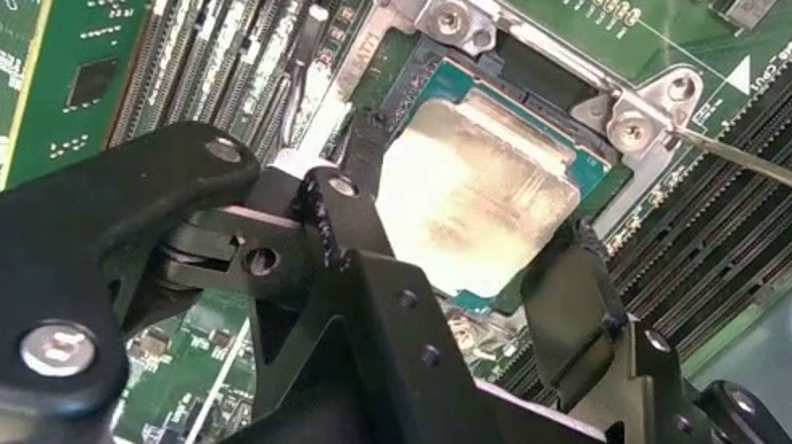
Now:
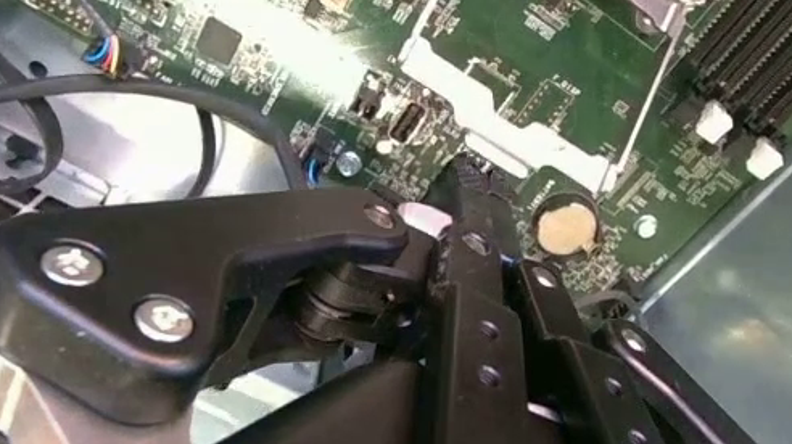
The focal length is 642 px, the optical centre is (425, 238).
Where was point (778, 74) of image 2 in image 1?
hidden
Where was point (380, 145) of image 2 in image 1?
out of view
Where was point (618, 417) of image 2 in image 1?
on the gripper
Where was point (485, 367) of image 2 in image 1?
on the gripper
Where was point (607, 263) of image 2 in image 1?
out of view
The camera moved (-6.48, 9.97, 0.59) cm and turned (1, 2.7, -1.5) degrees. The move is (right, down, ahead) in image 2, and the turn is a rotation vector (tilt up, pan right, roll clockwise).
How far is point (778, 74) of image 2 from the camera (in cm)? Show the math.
Match in image 1: hidden, so can't triangulate
Depth: about 18.3 cm
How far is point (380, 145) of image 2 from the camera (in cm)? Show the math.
Match in image 1: out of view, so can't triangulate
Depth: about 19.1 cm
